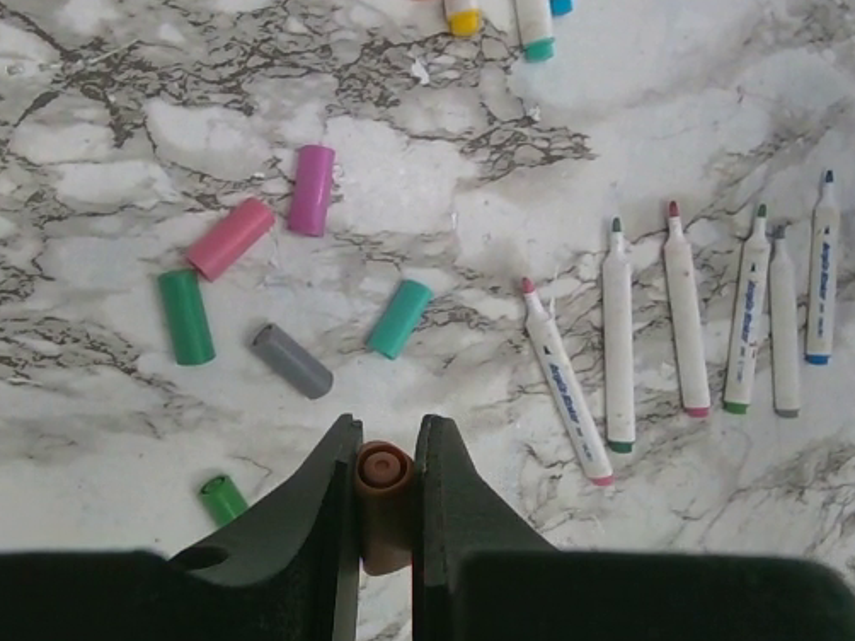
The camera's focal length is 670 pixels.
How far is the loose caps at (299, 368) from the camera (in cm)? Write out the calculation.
Actual span ≈ 3.3 cm
Edge pixels: (257, 332), (328, 393)
Span in pixels = √((328 - 257)² + (393 - 332)²) = 94 px
Distance from the camera = focal length · actual span / span in pixels = 670 · 3.3 / 94 = 23.5 cm
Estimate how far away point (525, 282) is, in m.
0.282
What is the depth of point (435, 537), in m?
0.081
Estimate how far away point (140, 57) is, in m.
0.204
